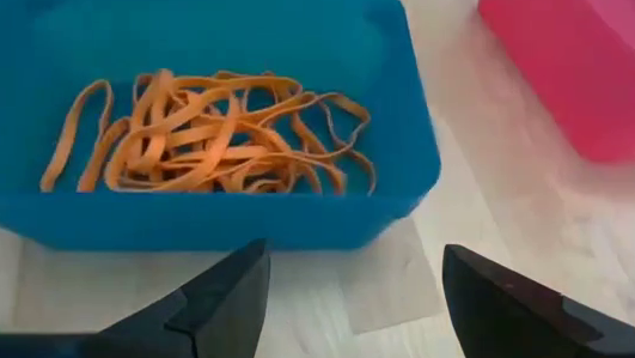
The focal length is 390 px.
I'd like the distance from the camera to the blue basket at (189, 217). [metres] 0.160 metres
What distance is pixel (242, 76) from the camera at? [metres] 0.243 metres
Which one is closer to the lens, pixel (57, 195) or pixel (337, 182), in this image? pixel (57, 195)
Range to pixel (499, 297)? [metres] 0.076 metres
